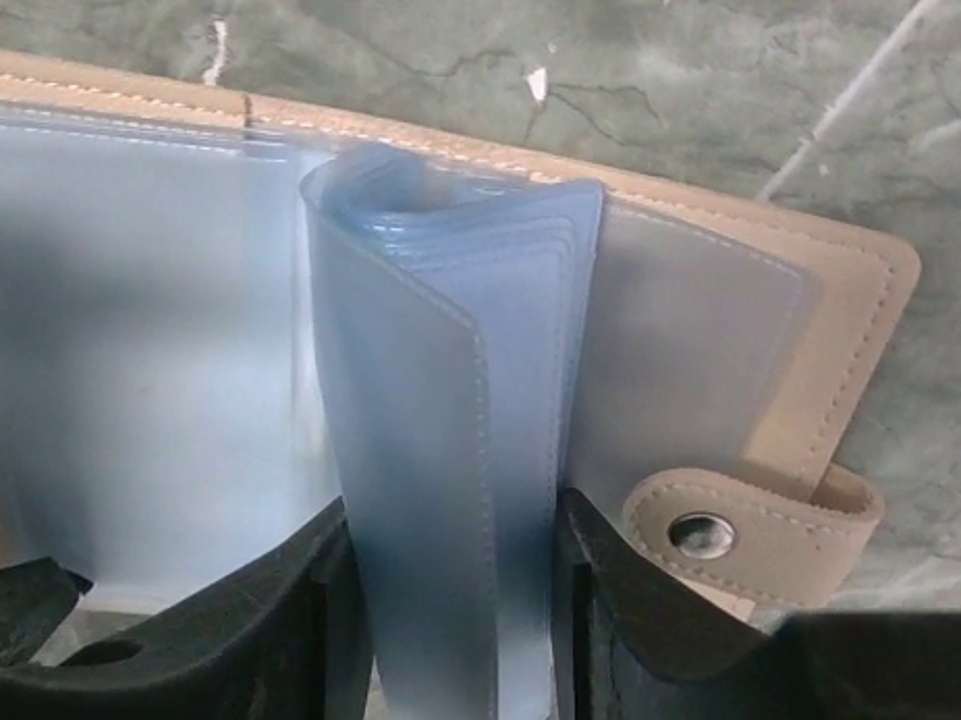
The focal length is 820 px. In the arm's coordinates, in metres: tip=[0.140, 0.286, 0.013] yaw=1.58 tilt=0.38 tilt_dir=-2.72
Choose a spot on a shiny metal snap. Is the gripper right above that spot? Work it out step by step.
Shiny metal snap: pixel (700, 534)
Spot straight below the gripper: (480, 495)
Error right in the image ≈ 0.040 m
Error up in the image ≈ -0.006 m
Image right, in the arm's axes = (cos(yaw), sin(yaw)) = (cos(1.58), sin(1.58)) = (-0.009, 1.000)
Image up, in the arm's axes = (-sin(yaw), cos(yaw)) = (-1.000, -0.009)
Move = error right · image right + error up · image up = 0.040 · (-0.009, 1.000) + (-0.006) · (-1.000, -0.009) = (0.006, 0.040) m
Goal = tip + move = (0.140, 0.286) + (0.006, 0.040) = (0.146, 0.326) m
Length of the move = √(0.006² + 0.040²) = 0.040 m
Lined up (within 0.02 m)? 0.040 ≥ 0.02, so no
